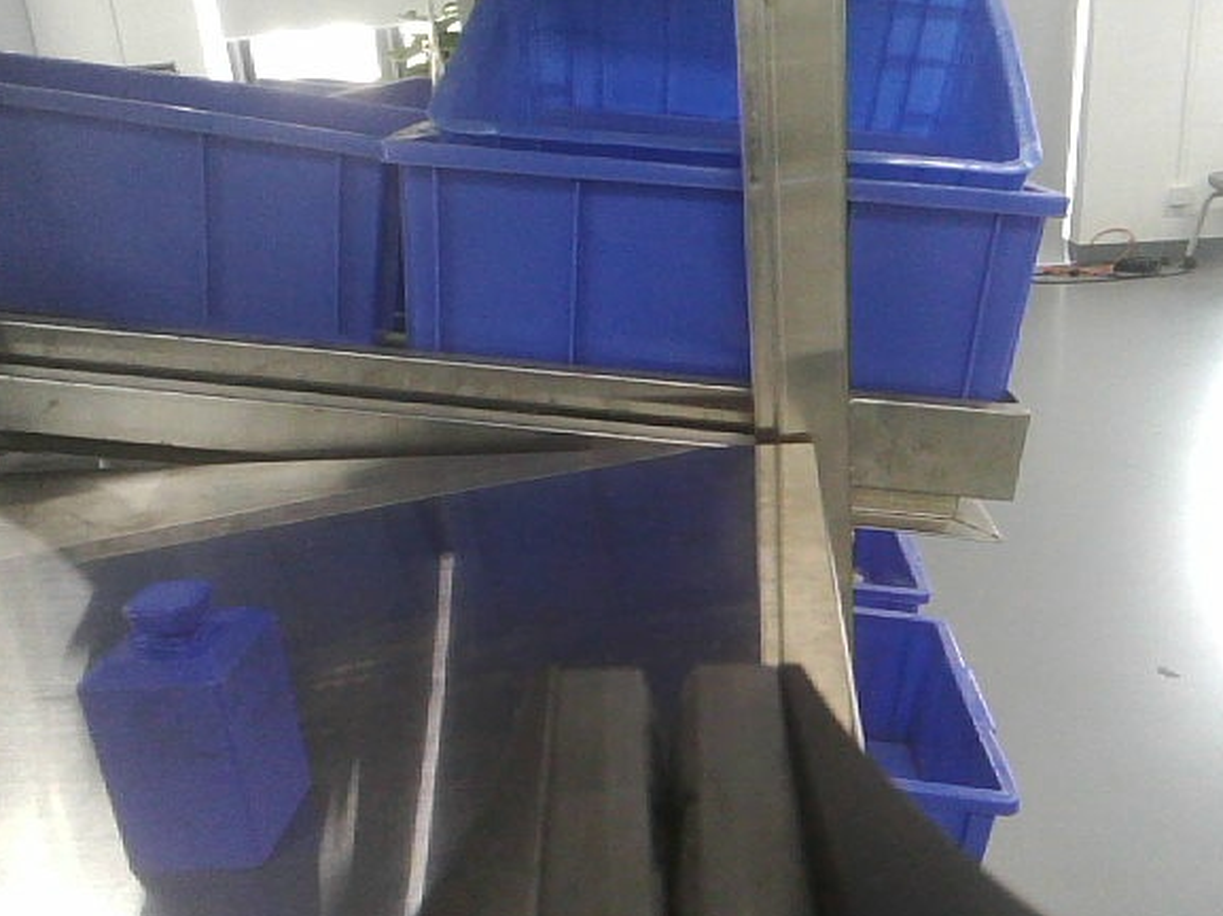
the small blue plastic bottle-shaped block at (191,709) depth value: 31.9 centimeters.
the small blue plastic bottle-shaped block at (191,709) real-world length: 9.2 centimeters.
measured depth of the boxy blue plastic block at (920,705): 126.4 centimeters.
